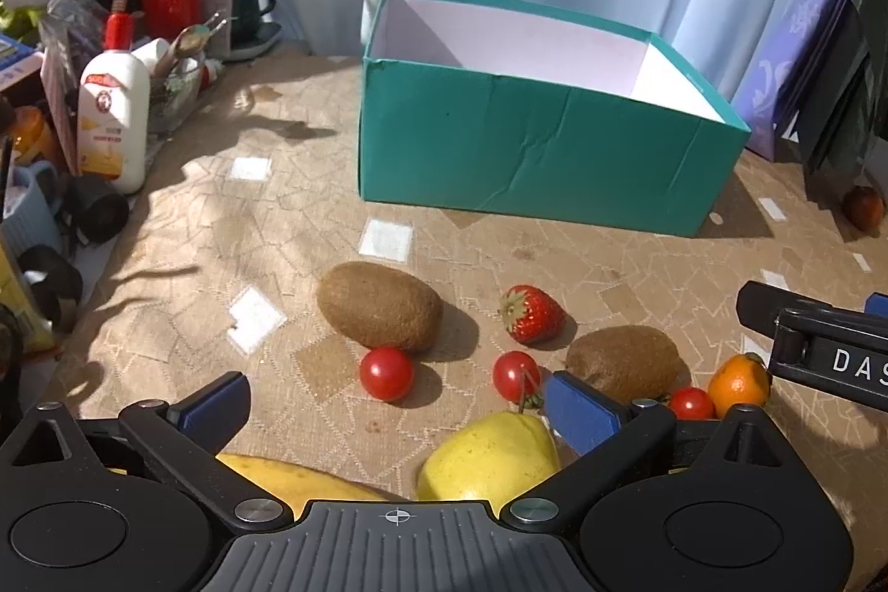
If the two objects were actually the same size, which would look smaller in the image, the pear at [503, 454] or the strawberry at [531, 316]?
the strawberry
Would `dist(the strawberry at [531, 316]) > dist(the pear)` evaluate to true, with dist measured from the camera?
yes
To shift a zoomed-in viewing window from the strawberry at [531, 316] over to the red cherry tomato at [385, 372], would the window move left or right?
left
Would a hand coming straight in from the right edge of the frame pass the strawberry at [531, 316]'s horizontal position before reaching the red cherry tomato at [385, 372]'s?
yes
